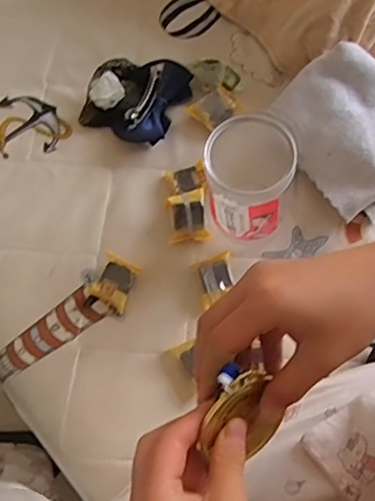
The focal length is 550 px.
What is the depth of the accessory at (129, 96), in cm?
63.9
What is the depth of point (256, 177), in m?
0.503
